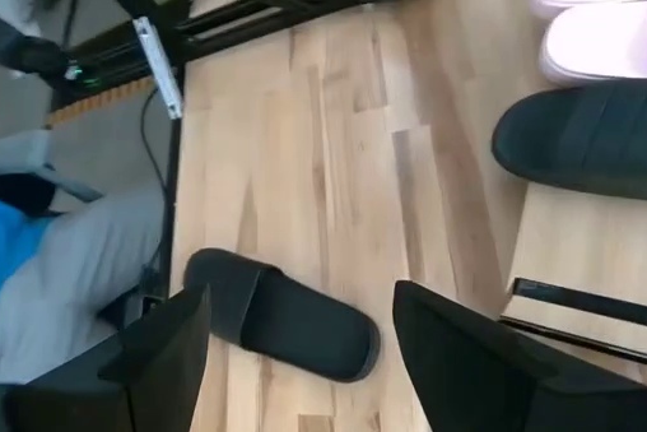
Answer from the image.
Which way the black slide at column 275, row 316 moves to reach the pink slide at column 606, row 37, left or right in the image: right.
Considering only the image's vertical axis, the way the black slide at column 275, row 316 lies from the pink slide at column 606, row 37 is down.
